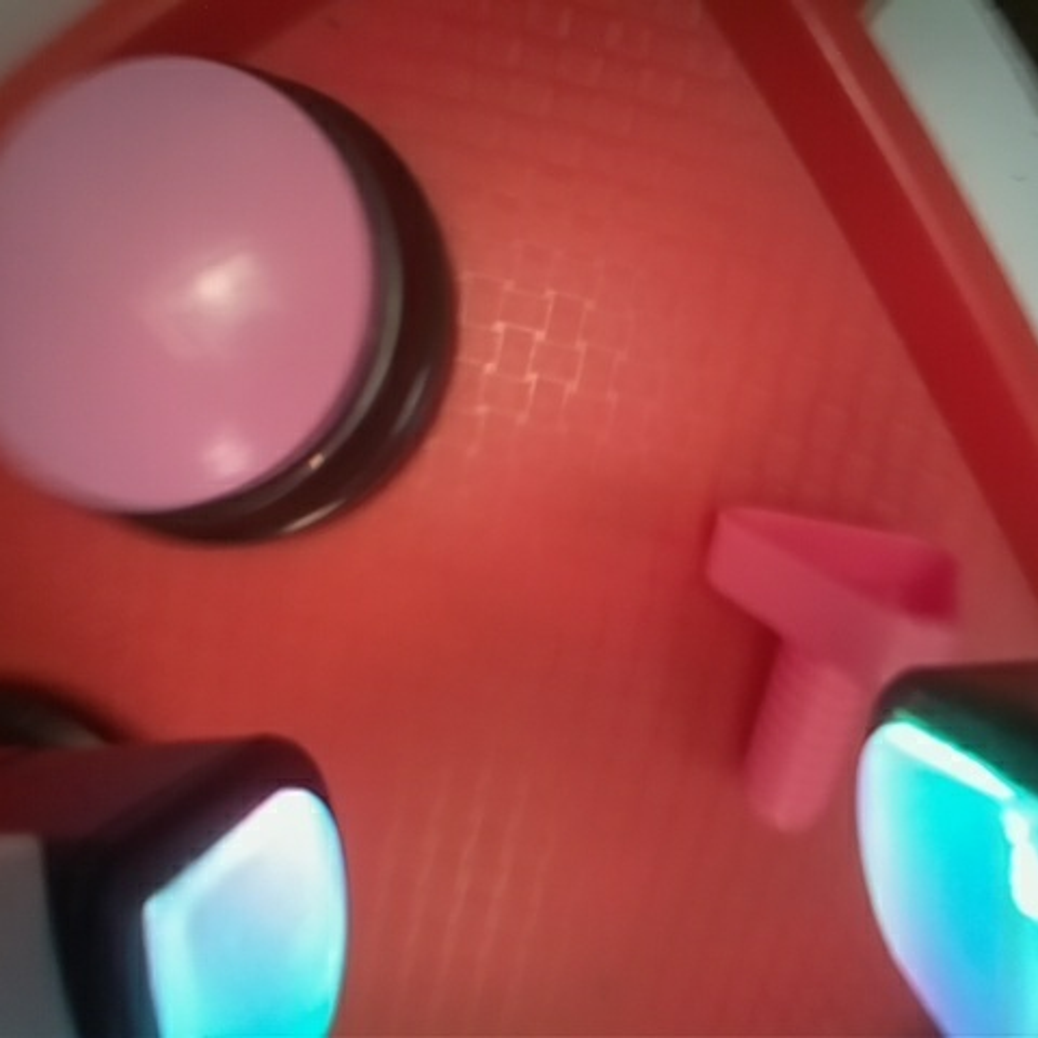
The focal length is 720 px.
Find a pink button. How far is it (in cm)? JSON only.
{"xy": [161, 275], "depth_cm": 10.0}
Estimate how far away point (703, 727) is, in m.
0.147
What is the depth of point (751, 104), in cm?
13.1
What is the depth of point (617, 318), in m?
0.135
